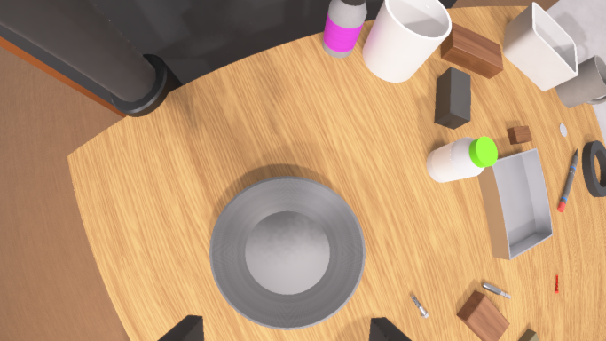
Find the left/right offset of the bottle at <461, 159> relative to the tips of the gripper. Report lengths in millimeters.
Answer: Right: 180 mm.
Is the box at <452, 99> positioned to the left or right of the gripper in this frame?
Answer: Right.
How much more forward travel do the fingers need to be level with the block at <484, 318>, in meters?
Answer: Roughly 0.174 m.
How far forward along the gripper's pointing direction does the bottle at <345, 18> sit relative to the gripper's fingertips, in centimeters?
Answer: Roughly 11.8 cm.
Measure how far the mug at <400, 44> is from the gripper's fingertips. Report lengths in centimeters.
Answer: Roughly 28.8 cm.
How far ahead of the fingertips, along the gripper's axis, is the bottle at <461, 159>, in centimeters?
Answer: Roughly 12.6 cm.
